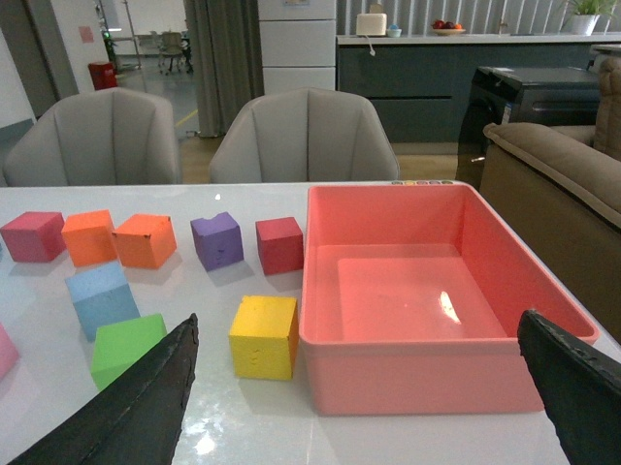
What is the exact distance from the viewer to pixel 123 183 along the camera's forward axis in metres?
1.103

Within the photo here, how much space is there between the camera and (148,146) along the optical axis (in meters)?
1.040

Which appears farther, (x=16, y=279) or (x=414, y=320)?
(x=16, y=279)

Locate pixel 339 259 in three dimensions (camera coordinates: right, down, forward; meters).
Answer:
(0.043, 0.034, 0.598)

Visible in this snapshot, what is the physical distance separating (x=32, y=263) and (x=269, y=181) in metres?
0.604

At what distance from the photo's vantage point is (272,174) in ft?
3.532

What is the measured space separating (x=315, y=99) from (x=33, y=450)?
108.0cm

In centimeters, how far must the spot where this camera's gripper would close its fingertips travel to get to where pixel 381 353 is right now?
22.7

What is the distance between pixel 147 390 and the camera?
0.074 meters

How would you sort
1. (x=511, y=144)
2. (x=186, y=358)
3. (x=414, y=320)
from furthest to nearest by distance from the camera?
1. (x=511, y=144)
2. (x=414, y=320)
3. (x=186, y=358)

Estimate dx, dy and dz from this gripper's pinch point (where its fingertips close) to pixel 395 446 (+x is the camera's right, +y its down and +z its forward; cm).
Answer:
(6.7, 16.5, 24.3)

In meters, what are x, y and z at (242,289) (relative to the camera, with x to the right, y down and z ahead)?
(-0.097, 0.073, 0.545)

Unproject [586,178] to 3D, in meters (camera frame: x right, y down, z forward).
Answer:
(0.790, -0.168, 1.098)

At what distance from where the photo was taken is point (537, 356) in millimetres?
91

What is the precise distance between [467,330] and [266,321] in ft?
0.796

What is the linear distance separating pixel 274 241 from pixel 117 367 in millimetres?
257

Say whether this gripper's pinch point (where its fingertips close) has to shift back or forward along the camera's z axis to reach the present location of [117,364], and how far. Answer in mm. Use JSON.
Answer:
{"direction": "forward", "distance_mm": 242}

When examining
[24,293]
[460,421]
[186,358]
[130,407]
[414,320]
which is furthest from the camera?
[24,293]

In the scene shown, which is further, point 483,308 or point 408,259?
point 408,259

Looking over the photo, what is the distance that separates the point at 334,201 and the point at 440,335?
0.250m

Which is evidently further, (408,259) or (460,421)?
(408,259)

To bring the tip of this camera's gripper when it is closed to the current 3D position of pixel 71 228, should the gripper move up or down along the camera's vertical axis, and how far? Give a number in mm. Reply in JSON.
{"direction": "up", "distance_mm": 36}

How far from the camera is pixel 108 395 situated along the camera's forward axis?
7.1 centimetres

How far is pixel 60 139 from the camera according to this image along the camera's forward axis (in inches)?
41.62

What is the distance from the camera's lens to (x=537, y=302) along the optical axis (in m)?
0.390

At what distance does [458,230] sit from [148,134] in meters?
0.842

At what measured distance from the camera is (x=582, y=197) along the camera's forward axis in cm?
109.5
